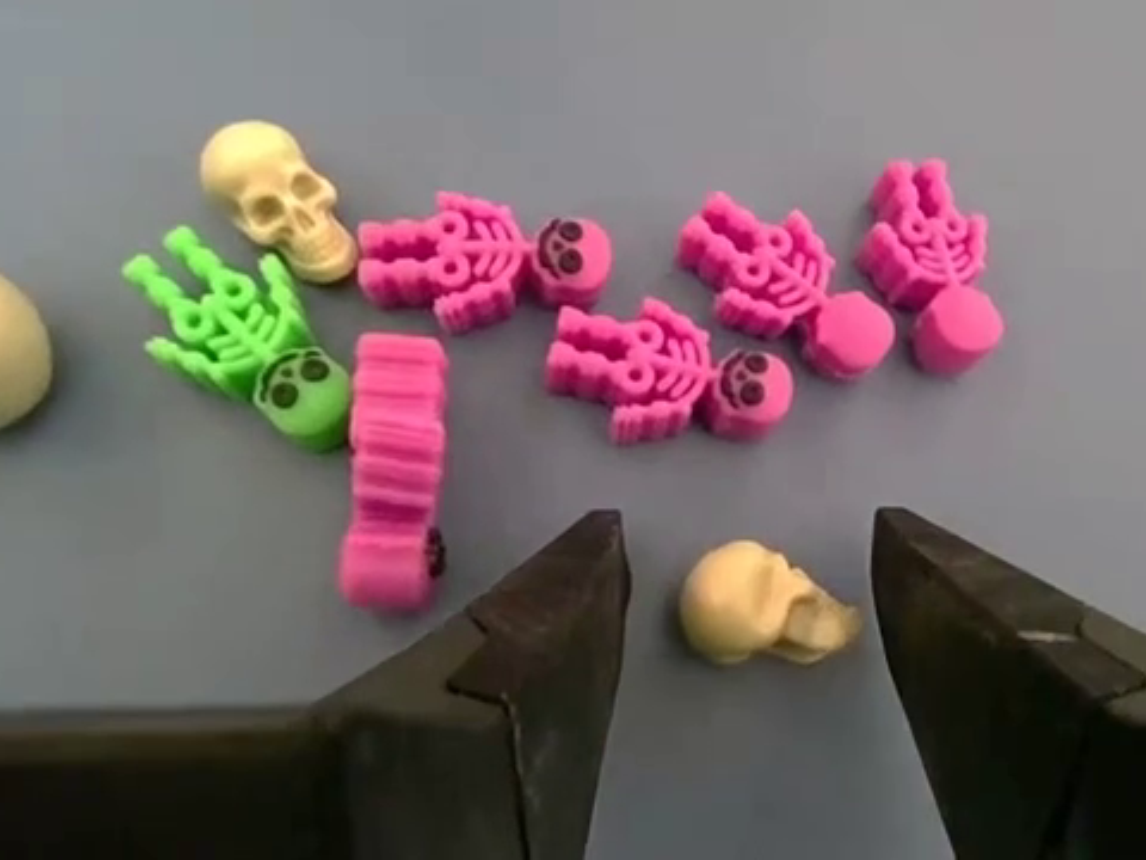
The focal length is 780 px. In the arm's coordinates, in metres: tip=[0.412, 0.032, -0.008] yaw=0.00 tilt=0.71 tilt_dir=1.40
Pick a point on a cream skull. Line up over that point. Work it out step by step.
Cream skull: pixel (762, 605)
Where the gripper would land: (742, 559)
Error right in the picture ≈ 0.000 m
Error up in the picture ≈ -0.008 m
Picture right, in the arm's axes = (cos(yaw), sin(yaw)) = (cos(0.00), sin(0.00)) = (1.000, 0.000)
Picture up, in the arm's axes = (-sin(yaw), cos(yaw)) = (0.000, 1.000)
Move = error right · picture right + error up · picture up = 0.000 · (1.000, 0.000) + (-0.008) · (0.000, 1.000) = (0.000, -0.008) m
New position = tip + move = (0.412, 0.032) + (0.000, -0.008) = (0.412, 0.024) m
Distance to move = √(0.000² + (-0.008)²) = 0.008 m
Lined up before moving (within 0.02 m)? 0.008 < 0.02, so yes
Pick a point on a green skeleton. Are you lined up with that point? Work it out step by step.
Green skeleton: pixel (244, 333)
Where the gripper would land: (742, 559)
Error right in the picture ≈ -0.066 m
Error up in the picture ≈ 0.023 m
Picture right, in the arm's axes = (cos(yaw), sin(yaw)) = (cos(0.00), sin(0.00)) = (1.000, 0.000)
Picture up, in the arm's axes = (-sin(yaw), cos(yaw)) = (0.000, 1.000)
Move = error right · picture right + error up · picture up = -0.066 · (1.000, 0.000) + 0.023 · (0.000, 1.000) = (-0.066, 0.023) m
New position = tip + move = (0.412, 0.032) + (-0.066, 0.023) = (0.346, 0.055) m
Distance to move = √((-0.066)² + 0.023²) = 0.070 m
Lined up (within 0.02 m)? 0.070 ≥ 0.02, so no
